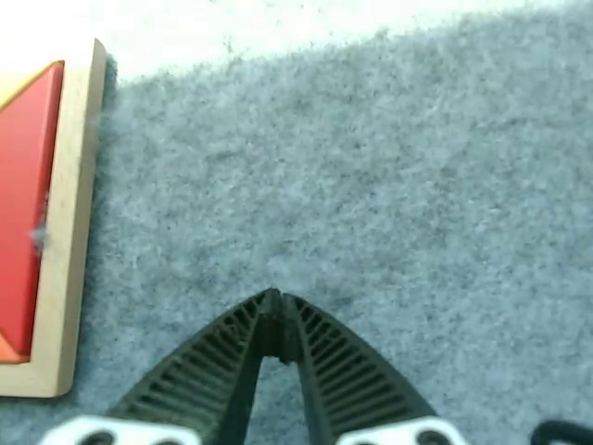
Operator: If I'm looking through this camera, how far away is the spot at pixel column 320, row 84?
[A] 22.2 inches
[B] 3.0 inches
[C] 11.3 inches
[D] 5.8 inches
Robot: [D]
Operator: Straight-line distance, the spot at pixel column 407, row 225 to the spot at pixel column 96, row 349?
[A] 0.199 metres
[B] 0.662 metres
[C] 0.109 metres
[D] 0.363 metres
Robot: [C]
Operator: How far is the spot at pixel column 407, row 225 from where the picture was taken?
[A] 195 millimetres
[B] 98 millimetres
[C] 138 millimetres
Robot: [C]
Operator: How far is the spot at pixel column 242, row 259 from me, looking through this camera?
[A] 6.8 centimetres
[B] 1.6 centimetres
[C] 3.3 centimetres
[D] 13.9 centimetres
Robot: [D]
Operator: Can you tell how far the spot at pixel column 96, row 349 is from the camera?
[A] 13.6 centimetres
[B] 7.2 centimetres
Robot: [A]
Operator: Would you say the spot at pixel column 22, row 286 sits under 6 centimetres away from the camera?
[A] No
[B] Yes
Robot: [A]
